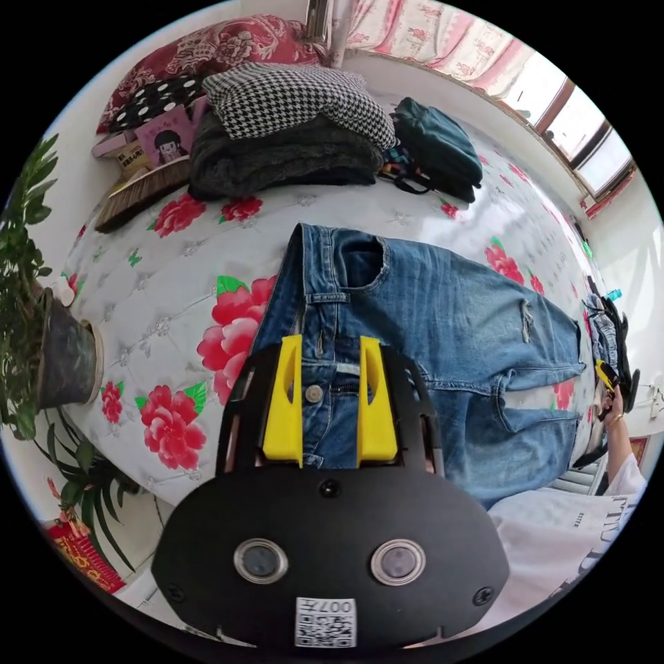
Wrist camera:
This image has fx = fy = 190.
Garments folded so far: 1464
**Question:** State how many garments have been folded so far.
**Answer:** 1464 garments

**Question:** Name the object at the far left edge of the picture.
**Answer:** It is a leafy green plant in a dark pot.

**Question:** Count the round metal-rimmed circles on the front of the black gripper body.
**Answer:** Two

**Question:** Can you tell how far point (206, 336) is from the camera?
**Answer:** About 26.5 centimeters.

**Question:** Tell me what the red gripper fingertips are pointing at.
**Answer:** The fingertips are yellow; they point at jeans.

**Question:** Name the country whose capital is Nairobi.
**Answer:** Kenya

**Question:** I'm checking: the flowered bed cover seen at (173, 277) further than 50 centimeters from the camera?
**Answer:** No.

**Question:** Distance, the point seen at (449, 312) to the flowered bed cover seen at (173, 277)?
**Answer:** About 49.9 centimeters.

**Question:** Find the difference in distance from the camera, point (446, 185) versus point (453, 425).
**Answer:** About 14.1 centimeters.

